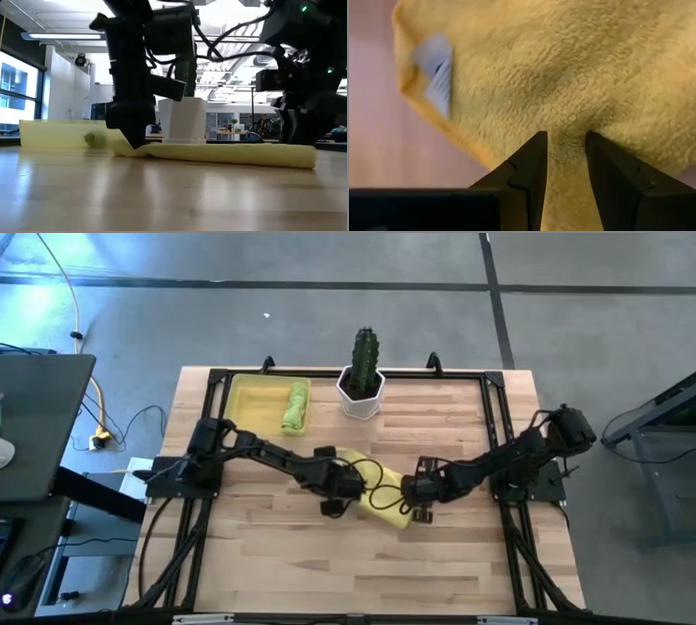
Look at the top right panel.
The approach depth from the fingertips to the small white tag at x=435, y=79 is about 26mm.
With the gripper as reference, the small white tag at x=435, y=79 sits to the left.
